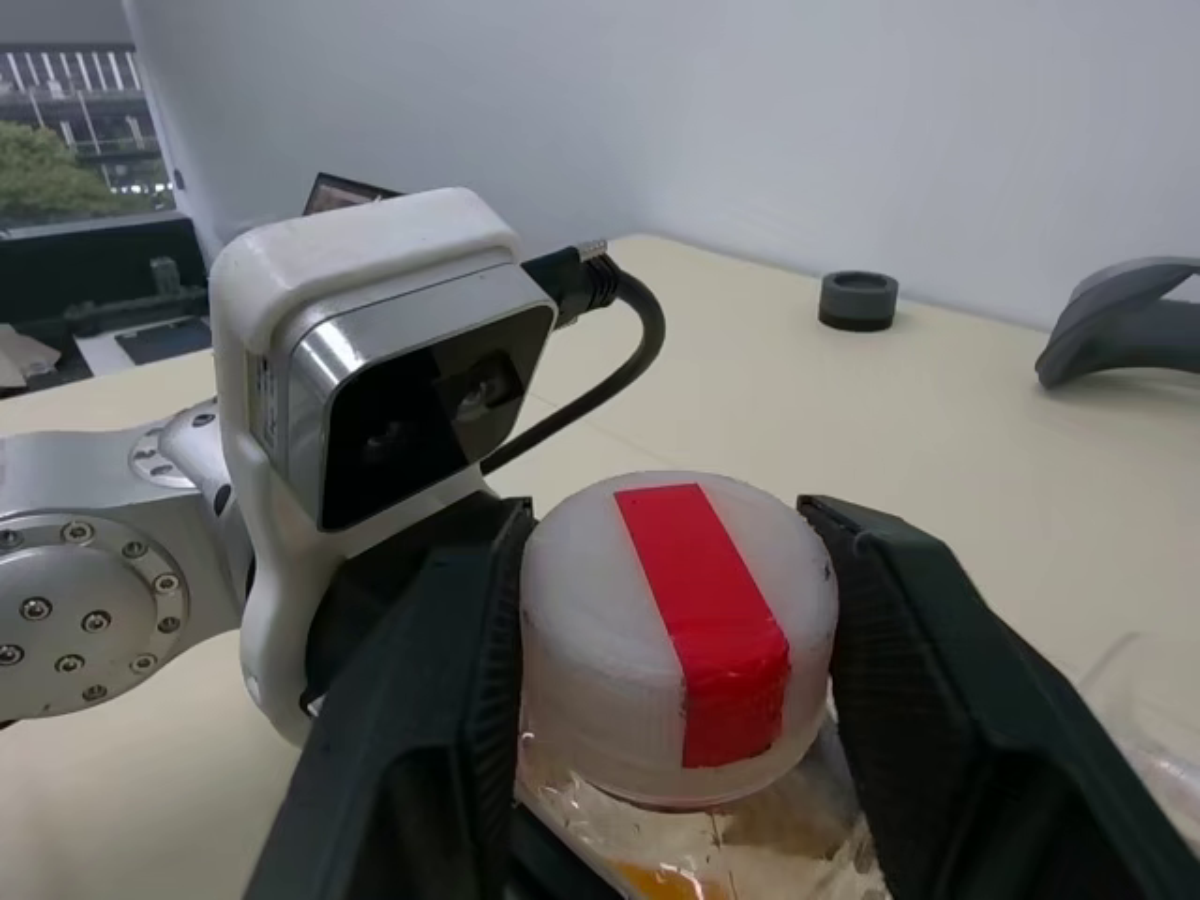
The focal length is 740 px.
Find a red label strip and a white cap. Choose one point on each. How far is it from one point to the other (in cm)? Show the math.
Red label strip: pixel (732, 645), depth ≈ 7.6 cm
White cap: pixel (681, 589), depth ≈ 8.3 cm
Gap across the image ≈ 0.6 cm
Depth gap = 8.3 − 7.6 = 0.7 cm
Total distance = √(gap across the image² + depth gap²) = √(0.6² + 0.7²) = 0.9 cm
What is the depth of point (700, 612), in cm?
8.0
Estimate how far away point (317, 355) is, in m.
0.11
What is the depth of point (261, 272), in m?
0.11
